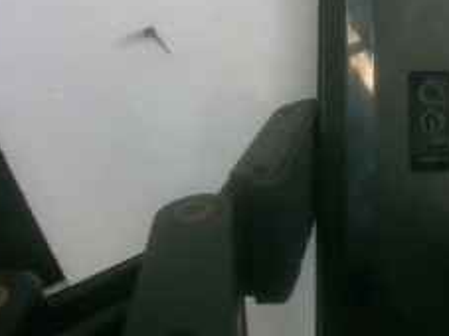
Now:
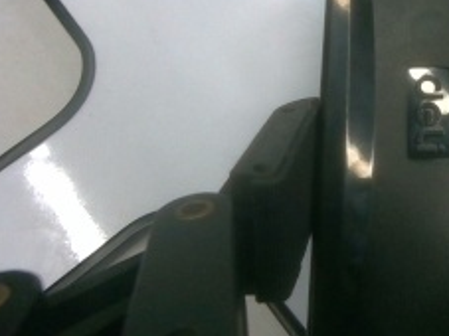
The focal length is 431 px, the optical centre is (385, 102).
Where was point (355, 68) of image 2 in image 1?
moved
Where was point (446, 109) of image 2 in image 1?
moved
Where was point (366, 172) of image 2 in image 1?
moved
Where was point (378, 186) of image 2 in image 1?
moved
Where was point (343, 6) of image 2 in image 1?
moved
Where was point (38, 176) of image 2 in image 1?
out of view
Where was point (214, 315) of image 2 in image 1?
on the gripper
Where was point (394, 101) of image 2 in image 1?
moved
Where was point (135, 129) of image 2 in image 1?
out of view
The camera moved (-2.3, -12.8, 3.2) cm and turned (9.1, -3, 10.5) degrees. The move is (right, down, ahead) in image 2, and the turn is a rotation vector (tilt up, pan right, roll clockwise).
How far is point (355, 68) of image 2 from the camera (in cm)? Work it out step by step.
In image 1: it moved, so can't triangulate
Depth by eye ≈ 8.8 cm
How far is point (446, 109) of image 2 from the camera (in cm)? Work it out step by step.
In image 1: it moved, so can't triangulate
Depth by eye ≈ 8.5 cm
